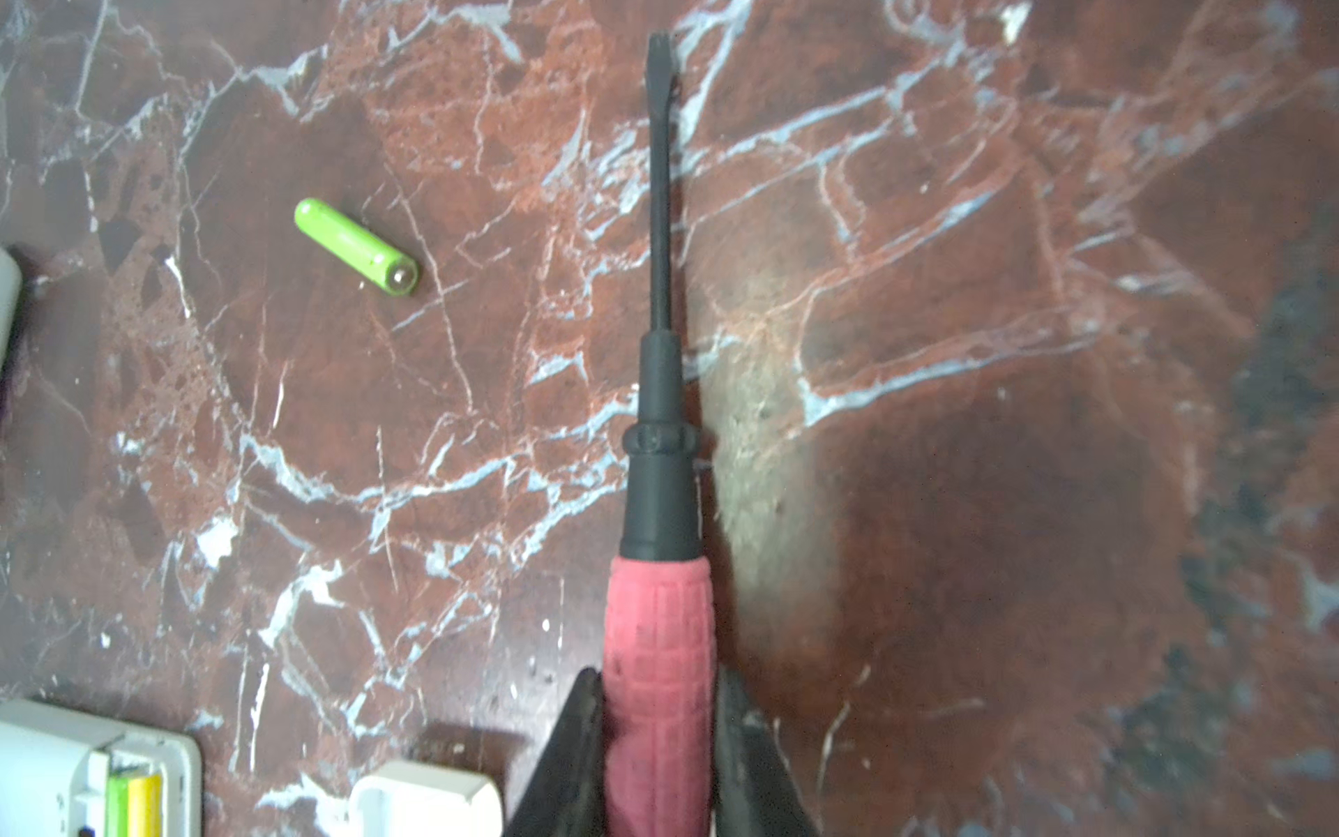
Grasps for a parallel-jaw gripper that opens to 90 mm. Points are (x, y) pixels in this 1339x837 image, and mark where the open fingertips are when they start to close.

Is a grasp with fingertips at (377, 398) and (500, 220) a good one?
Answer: No

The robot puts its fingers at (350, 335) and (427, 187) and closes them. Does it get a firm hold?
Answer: Yes

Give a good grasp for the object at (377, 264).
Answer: [[343, 301], [387, 193]]

